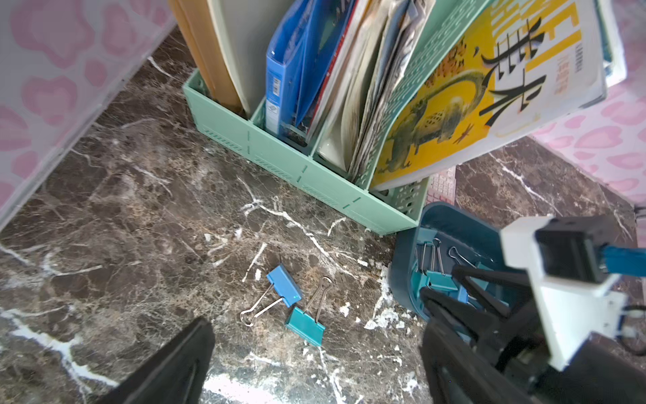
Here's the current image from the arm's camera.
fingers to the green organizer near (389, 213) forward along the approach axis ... 19.9 cm
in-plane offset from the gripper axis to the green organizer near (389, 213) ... right by 9.8 cm, down by 6.2 cm
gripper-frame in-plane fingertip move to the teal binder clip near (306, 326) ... left by 1.2 cm, down by 18.4 cm
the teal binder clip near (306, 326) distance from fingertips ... 22.9 cm
